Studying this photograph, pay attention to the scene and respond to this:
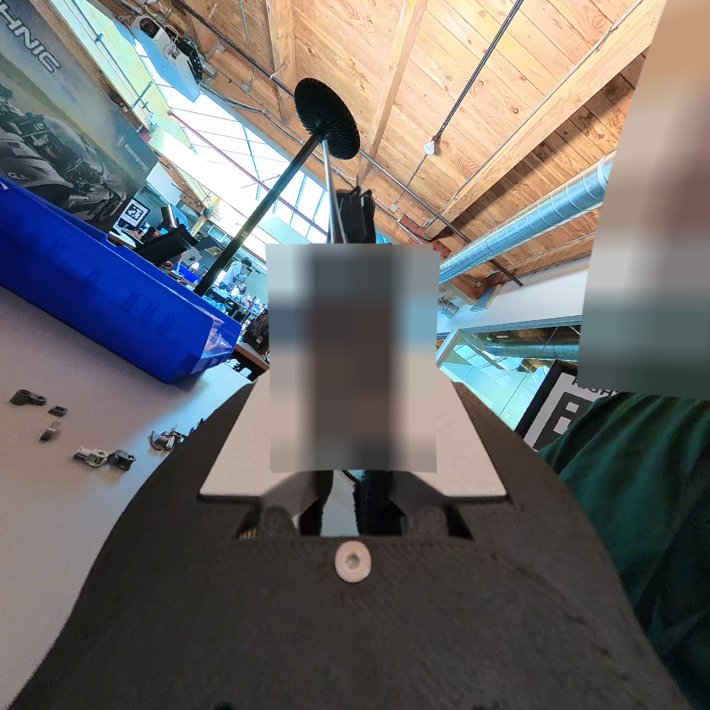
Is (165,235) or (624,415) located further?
(165,235)

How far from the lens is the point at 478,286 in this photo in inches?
181.01

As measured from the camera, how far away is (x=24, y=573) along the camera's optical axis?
0.12 metres

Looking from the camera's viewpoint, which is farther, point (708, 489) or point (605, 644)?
point (708, 489)

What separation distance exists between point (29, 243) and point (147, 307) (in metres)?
0.14

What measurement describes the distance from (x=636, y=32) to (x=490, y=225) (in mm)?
2288

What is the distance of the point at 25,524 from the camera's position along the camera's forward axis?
139mm

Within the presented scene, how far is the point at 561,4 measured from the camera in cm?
181.7

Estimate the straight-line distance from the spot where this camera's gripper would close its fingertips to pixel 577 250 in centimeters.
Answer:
392.0

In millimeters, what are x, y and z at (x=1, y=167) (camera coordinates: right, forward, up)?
(-406, 342, 215)

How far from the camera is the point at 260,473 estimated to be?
0.07m

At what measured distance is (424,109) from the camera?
116.97 inches

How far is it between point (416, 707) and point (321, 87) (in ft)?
6.12

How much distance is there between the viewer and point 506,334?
15.052 feet

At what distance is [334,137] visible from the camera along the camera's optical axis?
1.60 meters

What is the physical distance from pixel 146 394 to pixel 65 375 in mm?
72

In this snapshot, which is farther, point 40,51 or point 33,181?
point 33,181

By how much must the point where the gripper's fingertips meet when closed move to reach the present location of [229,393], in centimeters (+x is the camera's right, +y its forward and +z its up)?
(-21.5, 35.7, -8.1)

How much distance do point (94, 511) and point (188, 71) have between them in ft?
16.53

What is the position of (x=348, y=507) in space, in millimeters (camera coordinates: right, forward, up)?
(-9, 392, -201)

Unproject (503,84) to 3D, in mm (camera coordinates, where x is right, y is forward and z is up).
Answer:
(1184, 2369, 2148)

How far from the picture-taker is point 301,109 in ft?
5.12

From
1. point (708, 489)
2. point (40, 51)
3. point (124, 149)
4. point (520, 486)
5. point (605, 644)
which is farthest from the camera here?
point (124, 149)

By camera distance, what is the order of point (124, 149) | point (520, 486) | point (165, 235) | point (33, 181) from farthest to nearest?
point (165, 235)
point (124, 149)
point (33, 181)
point (520, 486)

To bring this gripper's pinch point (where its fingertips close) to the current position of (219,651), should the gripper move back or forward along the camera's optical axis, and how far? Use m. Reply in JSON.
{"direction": "back", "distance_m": 0.111}

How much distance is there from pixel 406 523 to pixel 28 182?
1.896ft

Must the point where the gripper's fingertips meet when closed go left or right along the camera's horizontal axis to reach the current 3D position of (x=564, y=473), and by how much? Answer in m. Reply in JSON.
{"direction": "right", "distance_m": 0.234}
